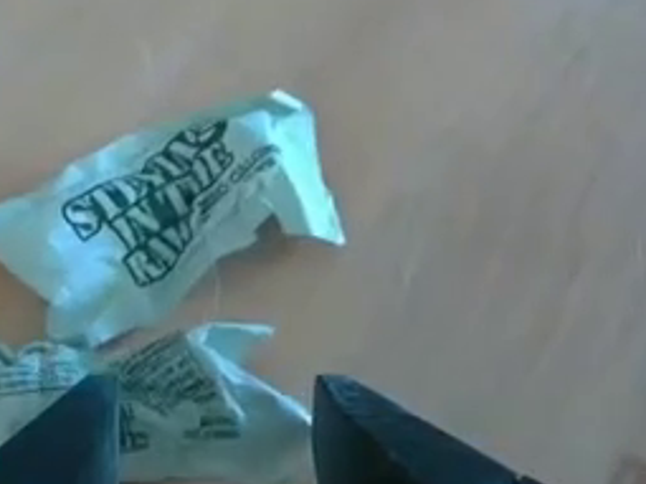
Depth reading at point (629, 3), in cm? Somewhere near 16.0 centimeters.
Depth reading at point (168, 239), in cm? Somewhere near 12.2 centimeters.
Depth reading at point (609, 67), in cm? Somewhere near 15.3 centimeters.
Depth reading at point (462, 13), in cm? Somewhere near 15.7 centimeters.
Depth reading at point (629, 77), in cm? Somewhere near 15.2 centimeters.
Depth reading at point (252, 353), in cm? Somewhere near 12.1 centimeters.
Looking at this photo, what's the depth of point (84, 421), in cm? It's 8.6 centimeters away.
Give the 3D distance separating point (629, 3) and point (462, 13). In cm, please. About 2.9 centimeters, straight-line.
